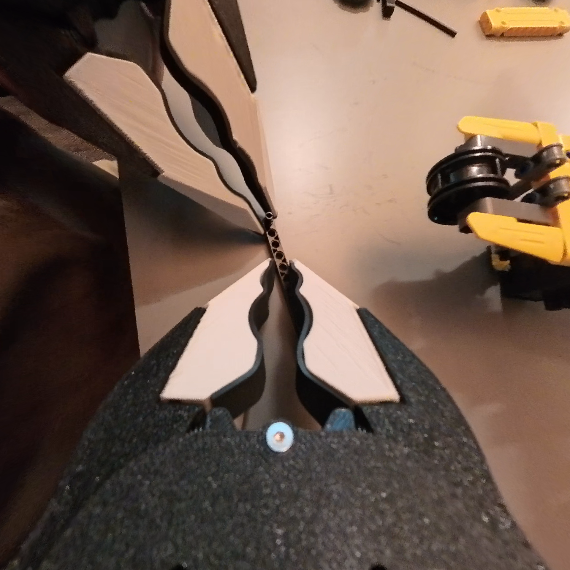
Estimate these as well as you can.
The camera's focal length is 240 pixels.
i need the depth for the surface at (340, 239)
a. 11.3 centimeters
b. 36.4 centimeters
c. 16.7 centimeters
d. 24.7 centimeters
c
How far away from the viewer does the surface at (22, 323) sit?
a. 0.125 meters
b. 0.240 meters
a
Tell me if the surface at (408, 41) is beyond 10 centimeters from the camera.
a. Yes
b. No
a
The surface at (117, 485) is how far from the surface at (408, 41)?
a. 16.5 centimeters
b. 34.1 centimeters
b
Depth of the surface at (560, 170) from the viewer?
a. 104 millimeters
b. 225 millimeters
a
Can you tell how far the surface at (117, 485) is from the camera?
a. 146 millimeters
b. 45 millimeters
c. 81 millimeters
b
